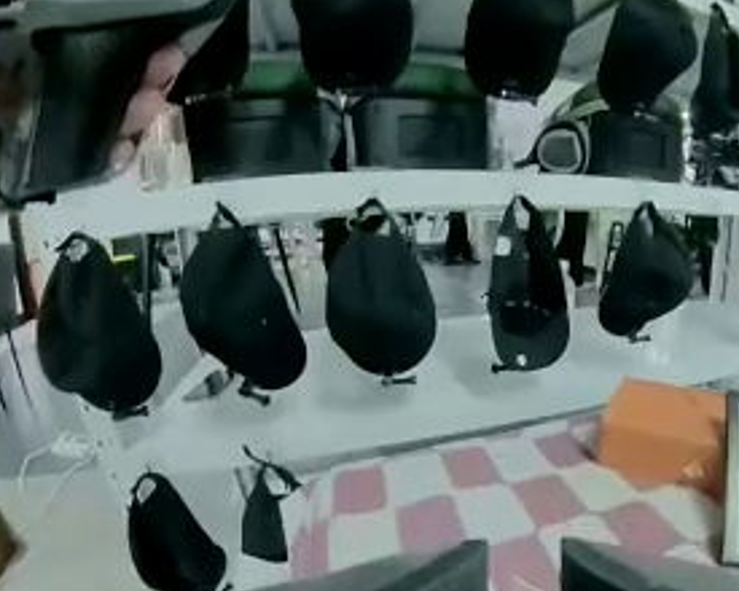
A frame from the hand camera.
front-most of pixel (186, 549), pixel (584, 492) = pixel (584, 492)
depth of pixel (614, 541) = 301 mm
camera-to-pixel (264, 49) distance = 1052 mm
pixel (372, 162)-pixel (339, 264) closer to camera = pixel (339, 264)
